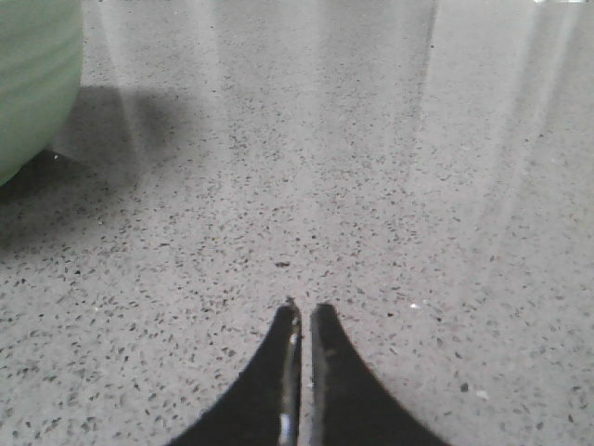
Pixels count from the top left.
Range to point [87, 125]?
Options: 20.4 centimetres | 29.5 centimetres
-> 29.5 centimetres
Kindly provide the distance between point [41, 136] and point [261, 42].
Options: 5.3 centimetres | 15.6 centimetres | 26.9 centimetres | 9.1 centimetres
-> 26.9 centimetres
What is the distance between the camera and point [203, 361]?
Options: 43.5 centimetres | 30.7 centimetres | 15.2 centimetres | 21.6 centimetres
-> 15.2 centimetres
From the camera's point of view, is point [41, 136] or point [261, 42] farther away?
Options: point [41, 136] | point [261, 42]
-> point [261, 42]
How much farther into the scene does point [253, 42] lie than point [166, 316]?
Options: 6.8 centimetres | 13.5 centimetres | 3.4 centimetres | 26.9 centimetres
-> 26.9 centimetres
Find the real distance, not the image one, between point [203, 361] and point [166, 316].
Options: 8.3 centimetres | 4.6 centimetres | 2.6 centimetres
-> 2.6 centimetres
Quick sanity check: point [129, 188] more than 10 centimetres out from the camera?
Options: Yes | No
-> Yes
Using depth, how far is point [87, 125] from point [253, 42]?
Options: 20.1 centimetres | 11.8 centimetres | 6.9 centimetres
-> 20.1 centimetres
